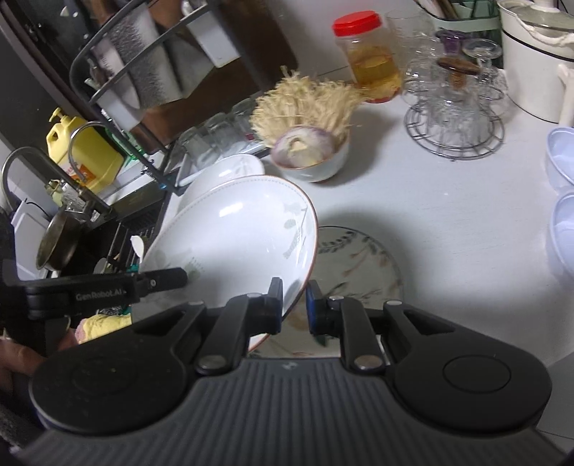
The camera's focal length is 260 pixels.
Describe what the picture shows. A black gripper holds a white oval-looking dish above a patterned plate on a white kitchen counter, with glasses, a red-lidded jar, a dish rack and a yellow bottle around it.
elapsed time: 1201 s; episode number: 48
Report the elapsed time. The elapsed time is 1201 s.
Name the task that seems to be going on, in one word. Stacking
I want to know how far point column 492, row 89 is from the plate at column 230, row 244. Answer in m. 0.38 m
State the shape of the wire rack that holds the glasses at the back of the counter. The wire rack is round.
